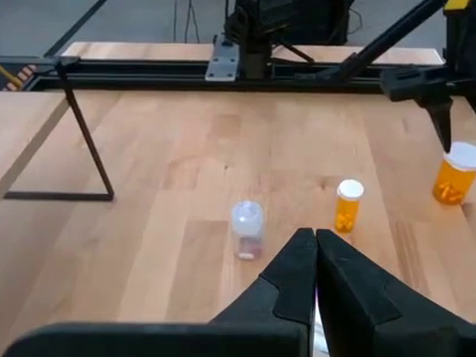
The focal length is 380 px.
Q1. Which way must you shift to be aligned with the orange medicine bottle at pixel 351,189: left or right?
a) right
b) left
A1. a

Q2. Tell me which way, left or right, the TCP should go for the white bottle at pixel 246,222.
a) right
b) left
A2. b

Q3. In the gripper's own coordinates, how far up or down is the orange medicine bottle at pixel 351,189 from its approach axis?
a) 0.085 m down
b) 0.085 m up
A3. a

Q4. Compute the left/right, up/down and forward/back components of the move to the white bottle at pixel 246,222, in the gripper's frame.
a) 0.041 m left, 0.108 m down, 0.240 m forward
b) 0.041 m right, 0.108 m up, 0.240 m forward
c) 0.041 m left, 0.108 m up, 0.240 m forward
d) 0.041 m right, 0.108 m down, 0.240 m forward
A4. a

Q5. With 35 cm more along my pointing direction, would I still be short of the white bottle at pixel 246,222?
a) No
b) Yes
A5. a

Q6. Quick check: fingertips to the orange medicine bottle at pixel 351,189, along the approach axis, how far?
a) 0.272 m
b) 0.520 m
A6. a

